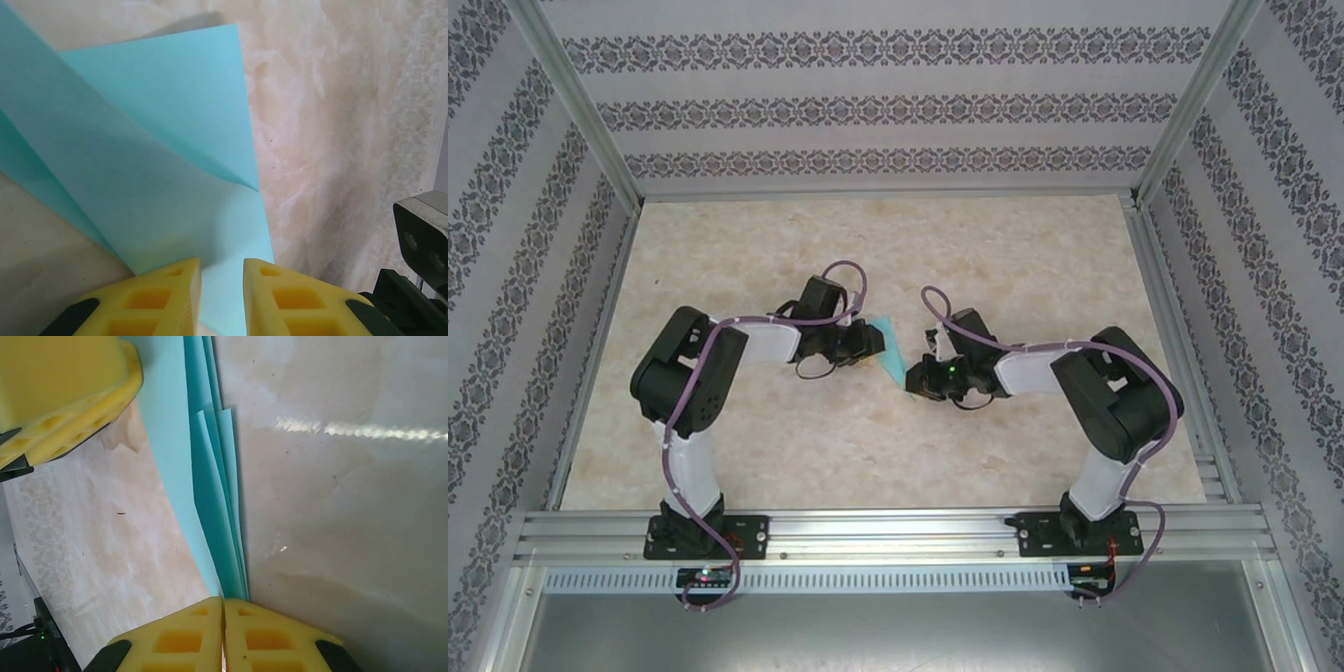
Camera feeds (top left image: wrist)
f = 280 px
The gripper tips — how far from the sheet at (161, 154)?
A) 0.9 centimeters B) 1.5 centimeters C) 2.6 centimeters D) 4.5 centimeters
D
